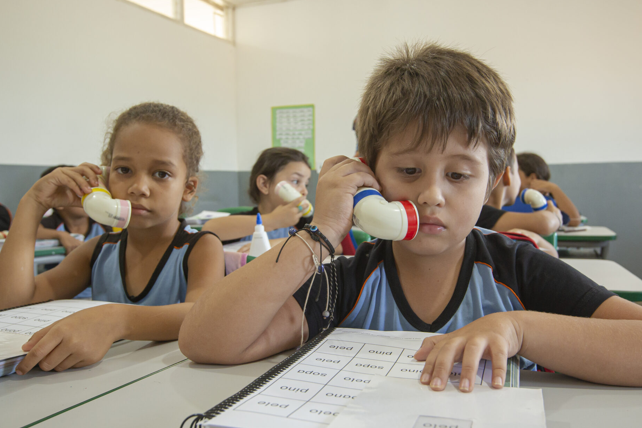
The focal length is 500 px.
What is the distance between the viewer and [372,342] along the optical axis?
2.38 feet

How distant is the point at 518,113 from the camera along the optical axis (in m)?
4.70

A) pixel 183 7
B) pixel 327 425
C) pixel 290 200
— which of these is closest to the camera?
pixel 327 425

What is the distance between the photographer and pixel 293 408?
49cm

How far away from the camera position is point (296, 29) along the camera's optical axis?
225 inches

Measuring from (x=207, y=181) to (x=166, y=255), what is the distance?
174 inches

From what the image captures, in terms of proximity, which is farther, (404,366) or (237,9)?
(237,9)

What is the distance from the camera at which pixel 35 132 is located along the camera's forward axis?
3877mm

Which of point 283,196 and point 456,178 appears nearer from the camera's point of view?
point 456,178

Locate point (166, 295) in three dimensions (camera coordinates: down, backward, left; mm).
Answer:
(205, -1260, 384)

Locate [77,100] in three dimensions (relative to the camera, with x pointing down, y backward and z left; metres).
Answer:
(-0.92, -4.18, 1.96)

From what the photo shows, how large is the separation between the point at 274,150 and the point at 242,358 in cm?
208

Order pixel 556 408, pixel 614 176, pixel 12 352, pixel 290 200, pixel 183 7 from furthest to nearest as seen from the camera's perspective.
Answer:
1. pixel 183 7
2. pixel 614 176
3. pixel 290 200
4. pixel 12 352
5. pixel 556 408

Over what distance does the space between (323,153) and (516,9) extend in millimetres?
2391

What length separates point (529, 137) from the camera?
4.74m

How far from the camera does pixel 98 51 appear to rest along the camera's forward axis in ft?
14.4

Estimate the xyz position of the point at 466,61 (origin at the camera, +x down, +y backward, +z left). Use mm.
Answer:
(-280, -922, -269)

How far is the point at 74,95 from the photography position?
4160 millimetres

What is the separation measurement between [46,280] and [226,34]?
523 cm

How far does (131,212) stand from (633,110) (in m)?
4.59

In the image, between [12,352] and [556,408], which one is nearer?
[556,408]

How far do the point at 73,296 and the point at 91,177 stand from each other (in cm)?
36

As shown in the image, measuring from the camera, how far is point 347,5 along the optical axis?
545 cm
